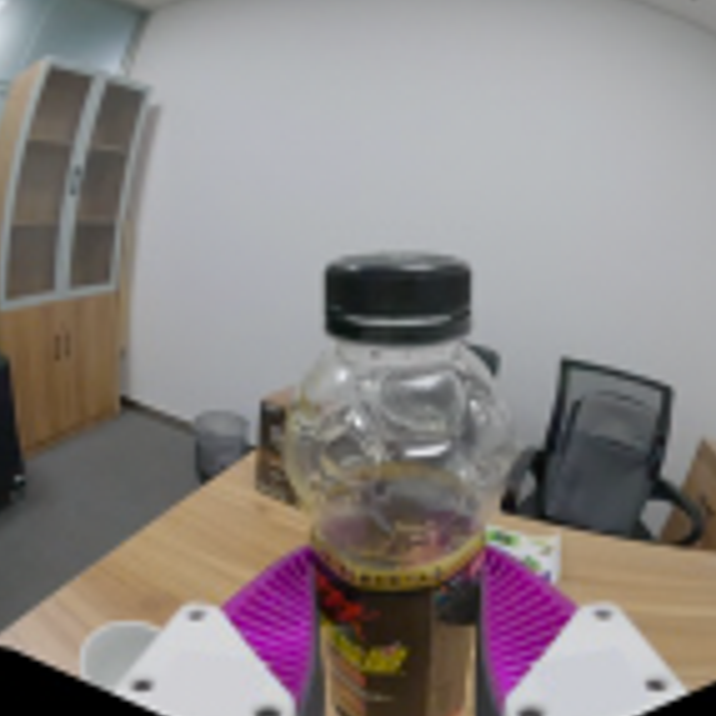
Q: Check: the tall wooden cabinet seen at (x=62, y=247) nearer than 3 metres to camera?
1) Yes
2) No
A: 1
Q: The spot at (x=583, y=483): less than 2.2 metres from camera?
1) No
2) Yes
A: 2
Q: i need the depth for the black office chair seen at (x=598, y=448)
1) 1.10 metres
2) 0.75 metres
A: 1
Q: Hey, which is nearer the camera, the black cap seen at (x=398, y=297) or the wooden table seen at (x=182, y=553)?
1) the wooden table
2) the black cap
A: 2
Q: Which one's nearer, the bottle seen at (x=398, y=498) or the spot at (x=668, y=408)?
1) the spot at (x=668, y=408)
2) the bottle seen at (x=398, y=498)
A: 2
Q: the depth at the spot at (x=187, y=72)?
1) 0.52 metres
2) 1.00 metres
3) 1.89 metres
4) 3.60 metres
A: 3
